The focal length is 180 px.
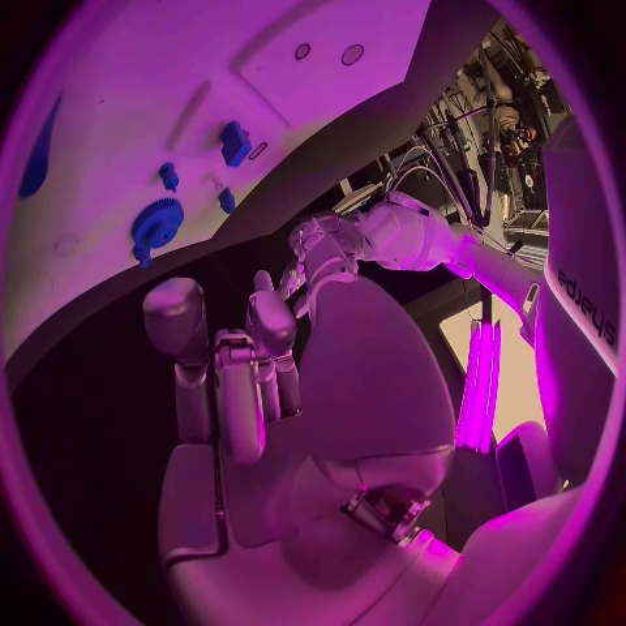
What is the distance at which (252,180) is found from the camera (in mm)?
223

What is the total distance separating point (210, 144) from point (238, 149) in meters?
0.030

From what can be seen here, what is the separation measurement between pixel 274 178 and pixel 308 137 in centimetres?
9.0

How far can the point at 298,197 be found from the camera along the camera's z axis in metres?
0.455

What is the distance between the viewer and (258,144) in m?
0.145

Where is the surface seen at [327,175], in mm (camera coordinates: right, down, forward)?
(52, -286, 405)

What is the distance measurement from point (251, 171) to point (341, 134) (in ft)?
0.524

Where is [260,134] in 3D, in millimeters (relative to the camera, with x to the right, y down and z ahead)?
(-46, -138, 134)

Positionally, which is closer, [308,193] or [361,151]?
[361,151]

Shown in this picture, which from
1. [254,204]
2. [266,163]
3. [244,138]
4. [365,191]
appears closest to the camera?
[244,138]

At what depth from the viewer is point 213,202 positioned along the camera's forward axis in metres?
0.204

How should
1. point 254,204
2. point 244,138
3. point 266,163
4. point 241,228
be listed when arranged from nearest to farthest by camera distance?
point 244,138
point 266,163
point 254,204
point 241,228

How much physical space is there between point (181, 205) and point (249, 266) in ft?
2.413

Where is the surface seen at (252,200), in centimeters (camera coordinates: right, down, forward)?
(-10.4, -16.9, 29.5)

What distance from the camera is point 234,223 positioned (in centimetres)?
34.2

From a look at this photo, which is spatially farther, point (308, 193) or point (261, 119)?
point (308, 193)

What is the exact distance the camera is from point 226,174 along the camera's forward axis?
6.65 inches

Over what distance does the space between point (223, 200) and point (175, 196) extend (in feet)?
0.236

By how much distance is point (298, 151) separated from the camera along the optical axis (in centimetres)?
22.2

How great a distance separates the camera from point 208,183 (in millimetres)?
160

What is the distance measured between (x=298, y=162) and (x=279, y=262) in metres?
0.900

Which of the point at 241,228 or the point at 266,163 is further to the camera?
the point at 241,228

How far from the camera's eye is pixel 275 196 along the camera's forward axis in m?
0.350
